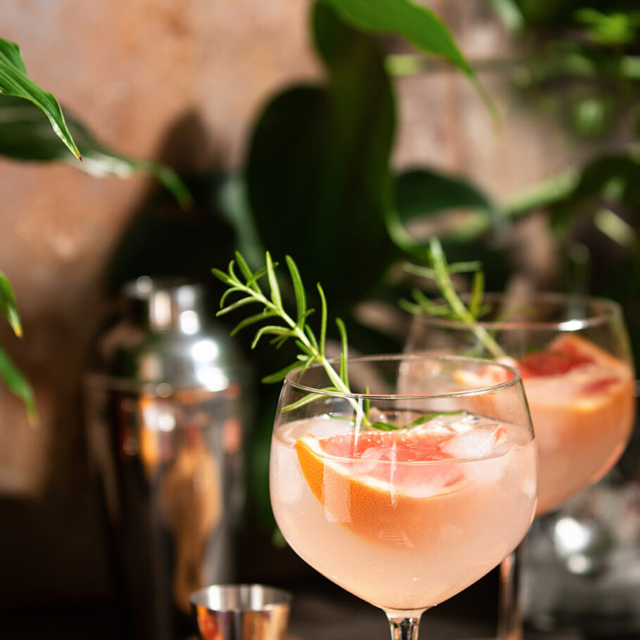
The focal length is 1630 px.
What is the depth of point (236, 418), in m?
0.94
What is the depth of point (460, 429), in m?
0.68
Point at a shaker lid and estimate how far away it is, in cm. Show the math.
Location: (165, 341)
Endpoints: (102, 335), (239, 350)
Span in the image = √((239 - 102)² + (350 - 335)²) = 138 px
Physical span ≈ 7.7 cm
Distance = focal length × physical span / span in the image = 1630 × 7.7 / 138 = 90.9 cm
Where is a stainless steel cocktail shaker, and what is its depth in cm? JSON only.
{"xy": [167, 450], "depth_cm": 91.2}
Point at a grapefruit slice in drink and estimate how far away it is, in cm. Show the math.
Location: (396, 478)
Endpoints: (310, 487), (496, 450)
Span in the image = √((496 - 310)² + (487 - 450)²) = 190 px
Physical span ≈ 7.7 cm
Distance = focal length × physical span / span in the image = 1630 × 7.7 / 190 = 66.1 cm
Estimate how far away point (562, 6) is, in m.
1.07
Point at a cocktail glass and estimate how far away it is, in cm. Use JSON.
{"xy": [567, 452], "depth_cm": 79.0}
